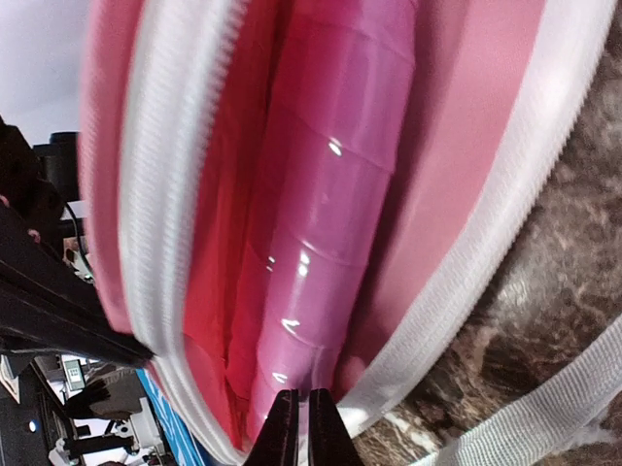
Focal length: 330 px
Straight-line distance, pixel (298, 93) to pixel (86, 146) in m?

0.042 m

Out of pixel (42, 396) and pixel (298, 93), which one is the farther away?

pixel (42, 396)

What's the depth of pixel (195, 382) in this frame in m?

0.083 m

